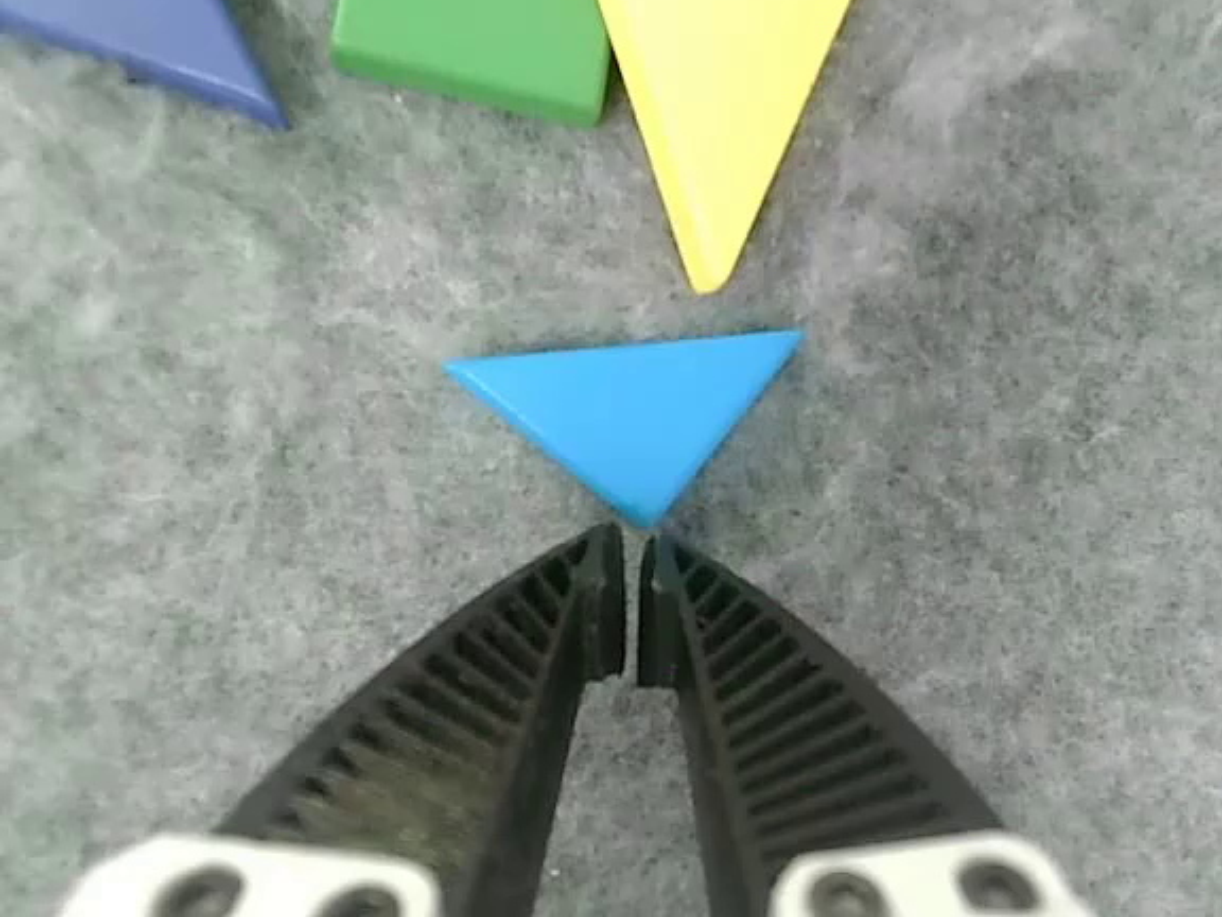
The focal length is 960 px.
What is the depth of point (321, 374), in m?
0.126
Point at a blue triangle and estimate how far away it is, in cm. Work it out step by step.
Location: (633, 410)
Opposite edges: (623, 345), (638, 527)
Size in pixels = sqrt((638 - 623)^2 + (527 - 345)^2) = 183 px
True size: about 2.4 cm
Depth = focal length * true size / size in pixels = 960 * 2.4 / 183 = 12.6 cm
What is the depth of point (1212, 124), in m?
0.147
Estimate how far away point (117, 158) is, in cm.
12.3
